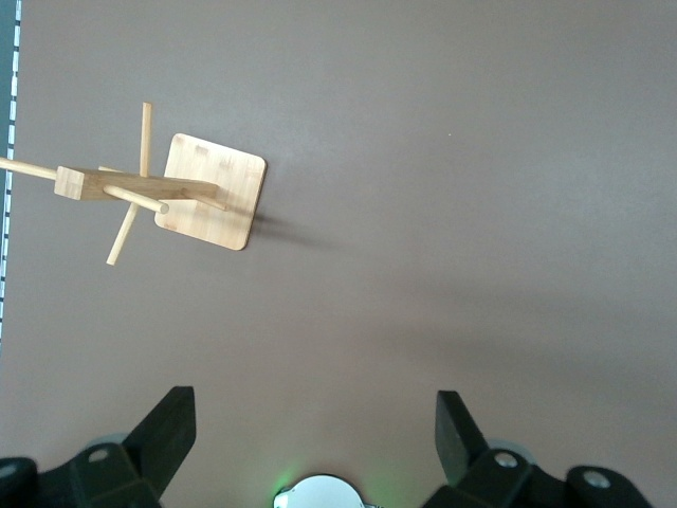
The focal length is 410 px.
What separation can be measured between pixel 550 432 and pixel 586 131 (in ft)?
1.679

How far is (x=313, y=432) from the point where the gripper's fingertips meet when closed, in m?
0.634

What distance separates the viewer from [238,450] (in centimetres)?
75.8

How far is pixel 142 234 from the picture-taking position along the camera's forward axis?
0.712 meters

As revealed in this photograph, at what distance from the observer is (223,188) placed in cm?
68.2

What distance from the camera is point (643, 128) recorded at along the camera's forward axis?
0.638 m

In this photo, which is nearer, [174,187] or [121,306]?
[174,187]

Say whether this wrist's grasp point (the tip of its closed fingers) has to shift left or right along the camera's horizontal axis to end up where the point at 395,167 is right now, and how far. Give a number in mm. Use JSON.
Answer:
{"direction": "right", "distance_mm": 97}

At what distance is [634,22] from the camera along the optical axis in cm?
61.7

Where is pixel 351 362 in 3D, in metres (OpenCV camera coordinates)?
(0.017, 0.183, 0.721)

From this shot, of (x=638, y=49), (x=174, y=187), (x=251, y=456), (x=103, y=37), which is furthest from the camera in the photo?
(x=251, y=456)

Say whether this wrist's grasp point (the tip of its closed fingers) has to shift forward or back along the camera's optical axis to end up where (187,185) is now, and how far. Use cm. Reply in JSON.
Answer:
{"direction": "forward", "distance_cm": 39.6}

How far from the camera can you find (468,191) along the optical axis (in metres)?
0.668

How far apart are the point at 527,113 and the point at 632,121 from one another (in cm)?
16.2

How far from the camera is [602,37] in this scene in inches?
24.50

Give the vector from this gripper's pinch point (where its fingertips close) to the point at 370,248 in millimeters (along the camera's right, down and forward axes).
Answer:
(59, -80, 526)

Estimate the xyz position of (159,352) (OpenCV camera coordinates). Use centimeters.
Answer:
(-33.2, 17.1, 74.1)

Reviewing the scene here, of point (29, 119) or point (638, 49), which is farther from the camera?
point (29, 119)

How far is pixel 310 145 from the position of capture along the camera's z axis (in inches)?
26.48

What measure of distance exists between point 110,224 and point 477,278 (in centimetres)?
64.0

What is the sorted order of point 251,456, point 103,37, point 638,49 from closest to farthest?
point 638,49 → point 103,37 → point 251,456

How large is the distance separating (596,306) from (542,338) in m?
0.102

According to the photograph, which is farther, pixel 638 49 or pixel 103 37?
pixel 103 37

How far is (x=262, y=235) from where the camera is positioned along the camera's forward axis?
0.699 meters

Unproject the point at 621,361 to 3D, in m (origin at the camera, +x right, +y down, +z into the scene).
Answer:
(0.476, 0.175, 0.691)

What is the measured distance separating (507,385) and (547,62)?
53.2 cm

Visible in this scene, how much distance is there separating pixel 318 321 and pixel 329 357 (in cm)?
6.8
